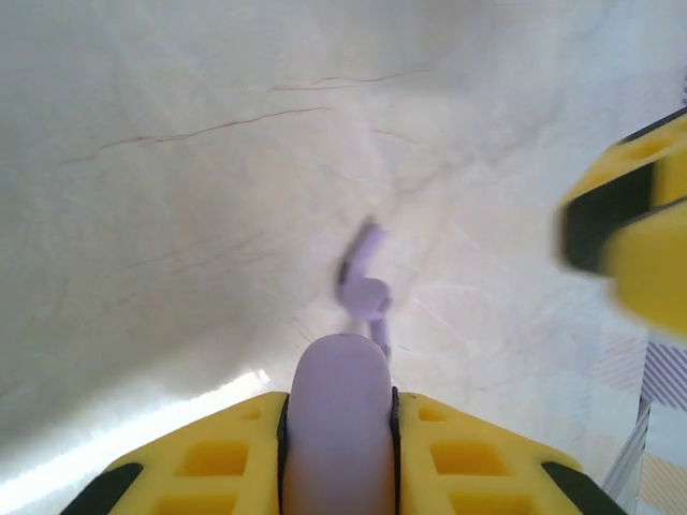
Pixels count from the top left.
Query: The pale lavender round charging case at 341,430 is how far from the spot at pixel 290,38?
Result: Straight line: 10.2 centimeters.
Query: The spot at pixel 290,38 and the spot at pixel 579,131: how much farther off is the second one?
Result: About 14.8 centimeters.
Query: Pick the nearer of the spot at pixel 491,255 and the spot at pixel 27,236.
Result: That's the spot at pixel 27,236.
Query: Determine whether the spot at pixel 253,227 is positioned farther from the camera than the pale lavender round charging case at 341,430. (Y/N)
Result: Y
Query: What is the distance between the camera and the spot at pixel 112,99?
Result: Around 8.9 centimeters.
Query: Compute the depth of the spot at pixel 177,262 in camera coordinates.
Result: Looks like 10.4 centimeters.
Query: If I drew a straight line from the spot at pixel 177,262 to the spot at pixel 112,99, how long would it be?
Result: approx 3.9 centimeters
Query: The spot at pixel 491,255 and the spot at pixel 27,236: distance?
Result: About 18.9 centimeters.
